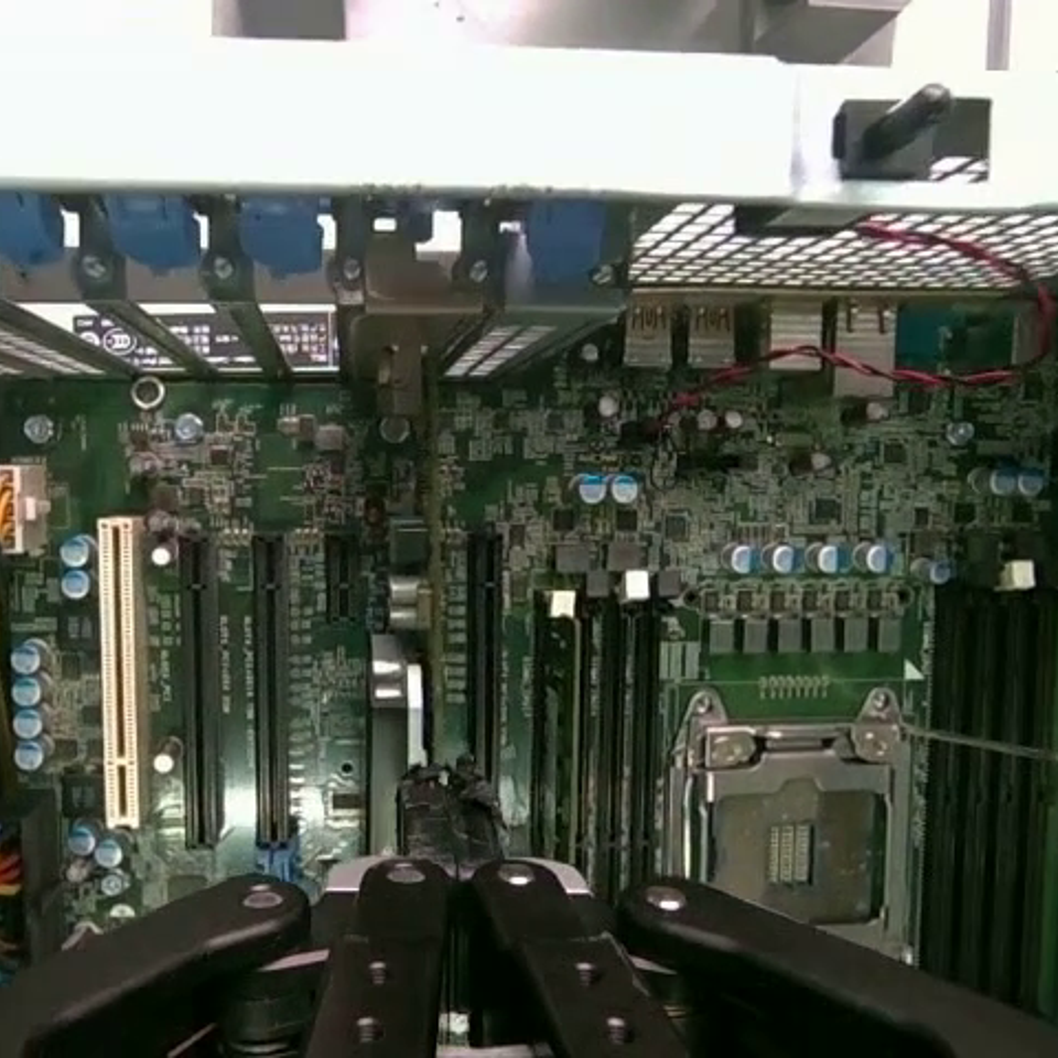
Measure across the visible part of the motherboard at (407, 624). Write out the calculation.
Actual size: about 27.7 cm
Edge pixels: (11, 610), (938, 645)
Size in the image = sqrt((938 - 11)^2 + (645 - 610)^2) = 928 px
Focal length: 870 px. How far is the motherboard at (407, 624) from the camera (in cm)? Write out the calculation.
Depth = focal length * actual size / size in the image = 870 * 27.7 / 928 = 26.0 cm
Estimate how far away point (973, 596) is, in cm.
25.0
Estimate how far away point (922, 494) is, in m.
0.261
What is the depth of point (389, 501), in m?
0.251
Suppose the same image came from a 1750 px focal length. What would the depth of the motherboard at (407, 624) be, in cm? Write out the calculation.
Depth = focal length * actual size / size in the image = 1750 * 27.7 / 928 = 52.2 cm
